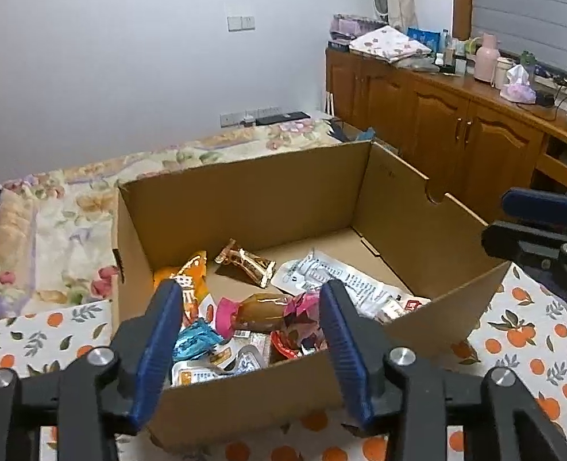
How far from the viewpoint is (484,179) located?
1.346m

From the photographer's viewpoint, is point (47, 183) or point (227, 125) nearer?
point (47, 183)

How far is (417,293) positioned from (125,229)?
1.009ft

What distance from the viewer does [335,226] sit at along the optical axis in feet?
1.525

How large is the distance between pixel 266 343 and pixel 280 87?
2082mm

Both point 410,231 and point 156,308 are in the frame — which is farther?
point 410,231

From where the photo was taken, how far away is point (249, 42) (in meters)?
1.867

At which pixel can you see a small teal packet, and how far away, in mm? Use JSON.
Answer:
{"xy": [197, 340], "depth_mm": 288}

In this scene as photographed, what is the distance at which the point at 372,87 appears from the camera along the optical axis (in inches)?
72.00

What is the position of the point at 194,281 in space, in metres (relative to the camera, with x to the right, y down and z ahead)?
(-0.093, 0.055, 0.364)

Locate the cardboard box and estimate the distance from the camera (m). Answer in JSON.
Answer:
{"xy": [255, 395], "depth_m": 0.195}

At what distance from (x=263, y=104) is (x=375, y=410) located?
7.341ft

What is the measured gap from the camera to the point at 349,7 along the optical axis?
6.495 ft

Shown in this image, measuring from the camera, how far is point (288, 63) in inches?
80.65

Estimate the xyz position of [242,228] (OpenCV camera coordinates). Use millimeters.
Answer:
(-47, -2, 408)

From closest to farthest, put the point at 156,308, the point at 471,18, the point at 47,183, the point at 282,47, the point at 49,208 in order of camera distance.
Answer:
the point at 156,308 < the point at 49,208 < the point at 47,183 < the point at 471,18 < the point at 282,47

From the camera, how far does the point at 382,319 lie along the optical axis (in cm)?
32.5

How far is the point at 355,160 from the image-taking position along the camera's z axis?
0.417 metres

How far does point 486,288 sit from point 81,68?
1.979 meters
